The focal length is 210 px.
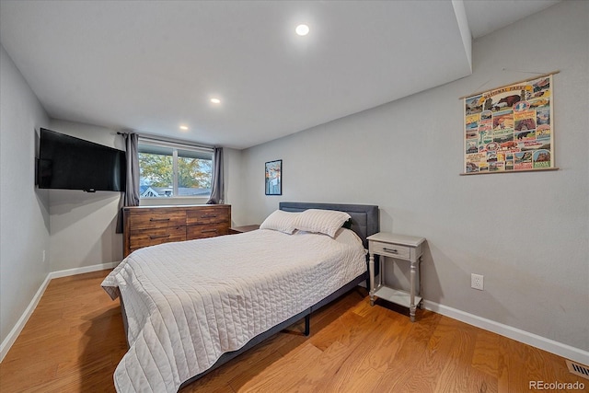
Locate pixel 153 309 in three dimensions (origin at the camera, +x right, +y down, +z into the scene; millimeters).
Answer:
(-720, 577, 1083)

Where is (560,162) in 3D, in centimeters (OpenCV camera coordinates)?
(191, -24, 153)

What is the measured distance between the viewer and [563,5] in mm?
1504

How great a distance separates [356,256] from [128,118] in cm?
349

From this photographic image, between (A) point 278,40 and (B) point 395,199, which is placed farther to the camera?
(B) point 395,199

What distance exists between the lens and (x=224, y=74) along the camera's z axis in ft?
6.14

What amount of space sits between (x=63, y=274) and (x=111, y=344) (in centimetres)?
235

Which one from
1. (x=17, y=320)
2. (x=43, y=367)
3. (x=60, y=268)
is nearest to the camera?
(x=43, y=367)

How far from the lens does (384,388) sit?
1303 mm

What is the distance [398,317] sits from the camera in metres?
2.06

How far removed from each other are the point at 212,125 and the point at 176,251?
2.02 metres

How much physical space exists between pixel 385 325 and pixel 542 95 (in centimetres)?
221

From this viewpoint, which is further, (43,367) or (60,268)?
(60,268)

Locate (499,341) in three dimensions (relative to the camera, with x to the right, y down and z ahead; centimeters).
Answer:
(163, 116, 170)

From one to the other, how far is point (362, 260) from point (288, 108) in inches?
79.1

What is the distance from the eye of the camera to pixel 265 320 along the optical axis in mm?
1446

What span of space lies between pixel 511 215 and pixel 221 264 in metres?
2.38

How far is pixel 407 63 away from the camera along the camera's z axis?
5.71ft

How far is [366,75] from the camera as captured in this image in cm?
191

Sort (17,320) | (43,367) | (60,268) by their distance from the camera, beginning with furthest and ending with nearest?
(60,268)
(17,320)
(43,367)

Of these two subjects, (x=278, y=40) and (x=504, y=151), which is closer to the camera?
(x=278, y=40)

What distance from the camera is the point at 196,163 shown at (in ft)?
14.4

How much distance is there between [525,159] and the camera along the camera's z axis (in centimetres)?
166
